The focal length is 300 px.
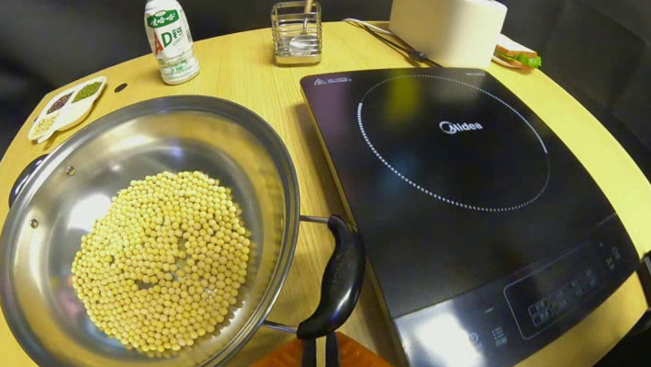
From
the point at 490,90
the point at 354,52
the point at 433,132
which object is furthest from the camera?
the point at 354,52

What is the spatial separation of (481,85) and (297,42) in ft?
0.885

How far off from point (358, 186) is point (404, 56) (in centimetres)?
38.3

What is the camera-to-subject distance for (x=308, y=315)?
0.192 metres

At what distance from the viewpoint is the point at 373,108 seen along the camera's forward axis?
0.875 feet

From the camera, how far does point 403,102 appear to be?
27.6 centimetres

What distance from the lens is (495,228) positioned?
184 millimetres

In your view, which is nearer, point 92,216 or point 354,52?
point 92,216

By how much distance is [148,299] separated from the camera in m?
0.181

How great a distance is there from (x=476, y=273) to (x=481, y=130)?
0.162 metres

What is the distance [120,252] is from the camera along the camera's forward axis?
0.205m

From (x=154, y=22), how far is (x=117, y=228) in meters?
0.327

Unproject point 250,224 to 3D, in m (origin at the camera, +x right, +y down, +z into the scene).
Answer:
(-0.058, 0.036, 0.220)

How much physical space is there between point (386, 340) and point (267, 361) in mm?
107

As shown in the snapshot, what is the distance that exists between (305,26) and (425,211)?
0.356 meters

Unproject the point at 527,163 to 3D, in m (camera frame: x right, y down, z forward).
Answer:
(0.186, -0.025, 0.225)

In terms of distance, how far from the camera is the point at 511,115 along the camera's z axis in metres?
0.272

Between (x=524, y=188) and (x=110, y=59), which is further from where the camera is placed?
(x=110, y=59)

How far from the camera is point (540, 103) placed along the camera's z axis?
40.0 cm

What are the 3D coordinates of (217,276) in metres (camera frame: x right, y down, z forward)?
(-0.080, 0.077, 0.197)

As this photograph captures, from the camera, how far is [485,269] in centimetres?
16.4

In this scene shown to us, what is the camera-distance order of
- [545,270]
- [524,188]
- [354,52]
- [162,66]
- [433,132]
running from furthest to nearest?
[354,52] → [162,66] → [433,132] → [524,188] → [545,270]
